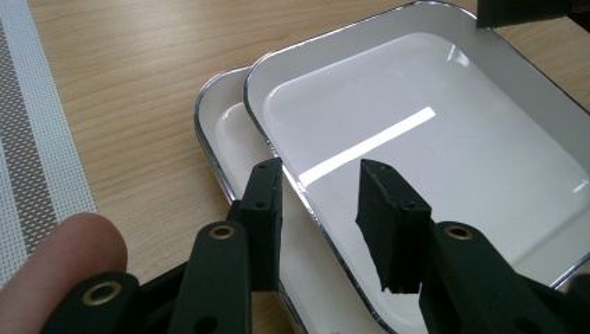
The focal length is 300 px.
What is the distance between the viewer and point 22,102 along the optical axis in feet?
0.474

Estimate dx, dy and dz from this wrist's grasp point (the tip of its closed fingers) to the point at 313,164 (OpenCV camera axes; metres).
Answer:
(0.000, -0.009, 0.043)

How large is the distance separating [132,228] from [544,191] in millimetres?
216

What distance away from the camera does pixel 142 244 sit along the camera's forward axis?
0.125 m

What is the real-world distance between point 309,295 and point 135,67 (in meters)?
0.153

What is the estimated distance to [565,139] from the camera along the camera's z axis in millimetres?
181

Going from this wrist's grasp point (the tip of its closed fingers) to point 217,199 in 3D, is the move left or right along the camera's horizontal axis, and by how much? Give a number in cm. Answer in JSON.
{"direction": "left", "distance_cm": 4.6}

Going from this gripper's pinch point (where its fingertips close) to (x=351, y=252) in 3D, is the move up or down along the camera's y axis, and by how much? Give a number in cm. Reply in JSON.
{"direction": "down", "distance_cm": 3.0}

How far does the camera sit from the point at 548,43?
29.8 cm

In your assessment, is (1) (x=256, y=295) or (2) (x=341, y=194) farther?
(2) (x=341, y=194)

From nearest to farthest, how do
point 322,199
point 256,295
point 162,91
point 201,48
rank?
point 256,295
point 322,199
point 162,91
point 201,48

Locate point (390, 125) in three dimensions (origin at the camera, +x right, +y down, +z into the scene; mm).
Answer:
(55, -24, 176)

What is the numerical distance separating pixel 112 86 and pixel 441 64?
7.95 inches

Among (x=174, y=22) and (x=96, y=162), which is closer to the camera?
(x=96, y=162)

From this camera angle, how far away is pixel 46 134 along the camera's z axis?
13.9cm

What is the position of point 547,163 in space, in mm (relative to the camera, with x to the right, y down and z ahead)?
(150, -2, 178)

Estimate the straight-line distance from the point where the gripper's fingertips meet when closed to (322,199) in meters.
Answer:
0.033

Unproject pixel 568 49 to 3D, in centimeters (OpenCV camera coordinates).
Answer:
(27.5, -11.9, 30.2)

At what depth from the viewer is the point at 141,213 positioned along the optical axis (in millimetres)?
131

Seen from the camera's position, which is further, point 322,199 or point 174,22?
point 174,22

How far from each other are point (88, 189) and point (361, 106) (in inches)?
5.72

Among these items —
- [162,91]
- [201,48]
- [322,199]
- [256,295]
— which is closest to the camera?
[256,295]

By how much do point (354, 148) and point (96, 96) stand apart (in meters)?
0.138

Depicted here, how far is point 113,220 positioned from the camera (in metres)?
0.127

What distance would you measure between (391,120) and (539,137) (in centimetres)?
9.5

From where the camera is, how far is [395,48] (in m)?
0.203

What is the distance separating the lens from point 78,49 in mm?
168
